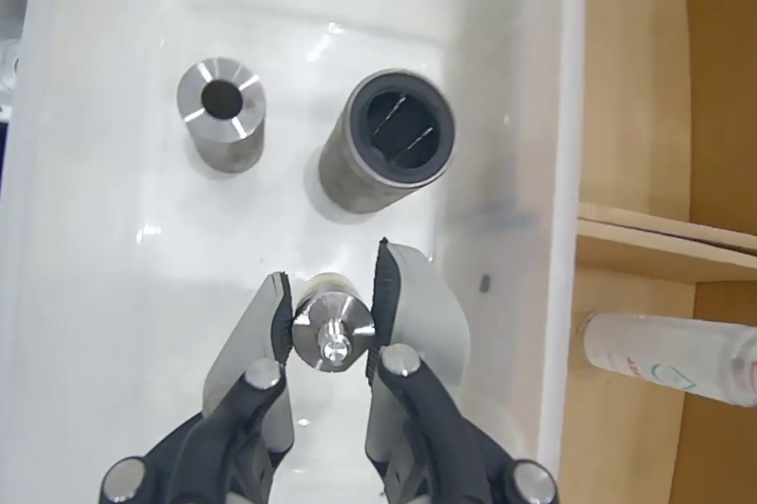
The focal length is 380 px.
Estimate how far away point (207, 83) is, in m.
0.162
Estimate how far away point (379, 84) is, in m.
0.157
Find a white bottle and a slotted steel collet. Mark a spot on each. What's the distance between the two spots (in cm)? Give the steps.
White bottle: at (688, 356), depth ≈ 18.3 cm
Slotted steel collet: at (223, 113), depth ≈ 17.4 cm
Gap across the image ≈ 26.3 cm
Depth gap = 18.3 − 17.4 = 0.9 cm
Total distance = √(gap across the image² + depth gap²) = √(26.3² + 0.9²) = 26.3 cm
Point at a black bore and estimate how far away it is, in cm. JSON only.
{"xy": [390, 136], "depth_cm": 18.6}
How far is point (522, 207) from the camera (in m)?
0.162
